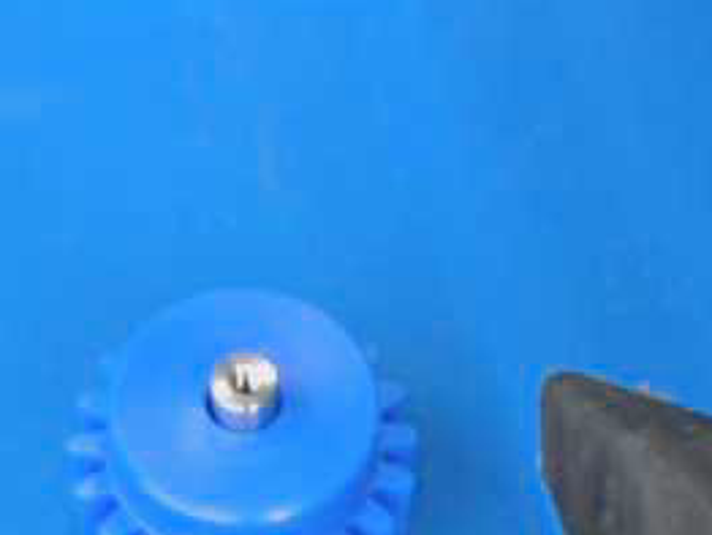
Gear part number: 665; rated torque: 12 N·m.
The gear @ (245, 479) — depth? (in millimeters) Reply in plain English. That's 301 mm.
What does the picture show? It shows a blue gear on a silver pin against a blue surface, with a dark gripper-like tip nearby.
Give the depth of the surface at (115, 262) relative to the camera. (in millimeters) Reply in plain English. That's 379 mm.
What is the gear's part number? The gear's part number is 665.
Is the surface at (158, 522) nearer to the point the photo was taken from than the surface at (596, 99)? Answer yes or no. yes
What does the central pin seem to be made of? It seems to be made of shiny metal.
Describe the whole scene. A blue toothed wheel with a silver metal pin at its center sits at the lower left, partly cut off by the bottom edge. A dark, blunt-tipped object, likely a gripper finger, reaches in from the lower right. The background is a plain blue surface.
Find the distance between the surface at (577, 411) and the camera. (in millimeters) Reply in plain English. Looks like 152 mm.
